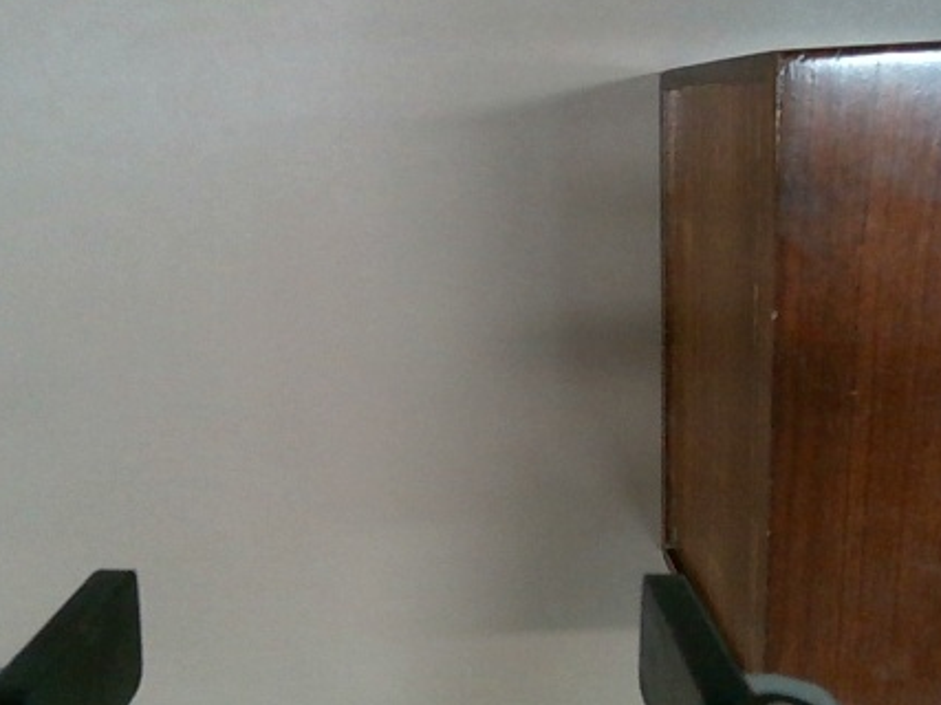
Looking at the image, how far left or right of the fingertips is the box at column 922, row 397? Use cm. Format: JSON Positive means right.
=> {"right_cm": 22.7}
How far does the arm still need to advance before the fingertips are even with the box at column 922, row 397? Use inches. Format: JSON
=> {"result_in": 8.7}
